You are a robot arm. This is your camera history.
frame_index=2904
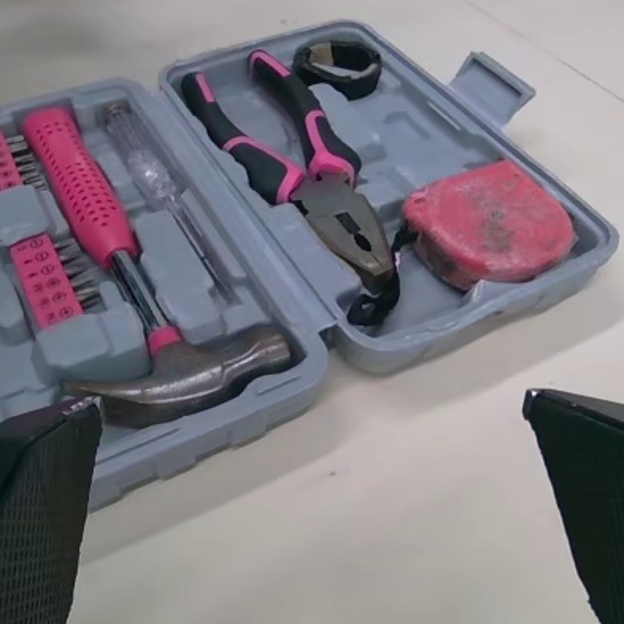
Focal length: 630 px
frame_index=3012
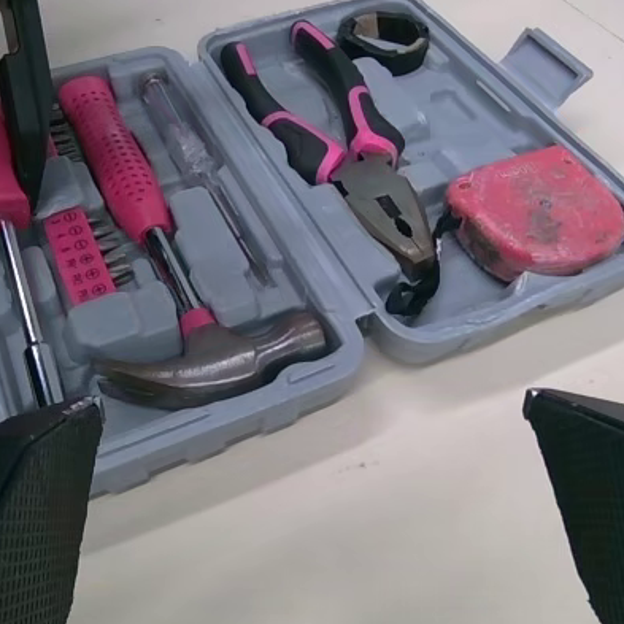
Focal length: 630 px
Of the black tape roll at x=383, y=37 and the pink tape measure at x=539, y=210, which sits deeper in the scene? black tape roll
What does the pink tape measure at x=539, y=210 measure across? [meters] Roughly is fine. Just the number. 0.06
